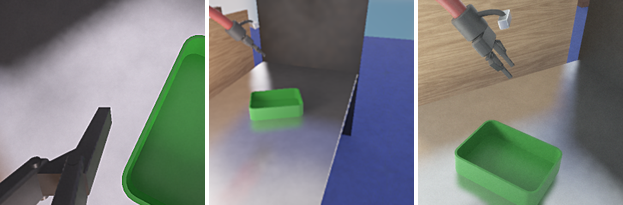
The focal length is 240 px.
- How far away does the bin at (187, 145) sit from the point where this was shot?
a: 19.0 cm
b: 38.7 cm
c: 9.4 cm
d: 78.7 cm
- b: 38.7 cm
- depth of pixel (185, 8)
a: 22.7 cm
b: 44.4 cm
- b: 44.4 cm
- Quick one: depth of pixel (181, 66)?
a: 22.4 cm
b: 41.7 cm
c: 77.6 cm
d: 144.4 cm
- b: 41.7 cm
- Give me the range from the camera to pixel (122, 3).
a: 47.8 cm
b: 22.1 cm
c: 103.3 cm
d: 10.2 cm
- a: 47.8 cm
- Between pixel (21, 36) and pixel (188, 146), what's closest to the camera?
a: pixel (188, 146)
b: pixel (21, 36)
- a: pixel (188, 146)
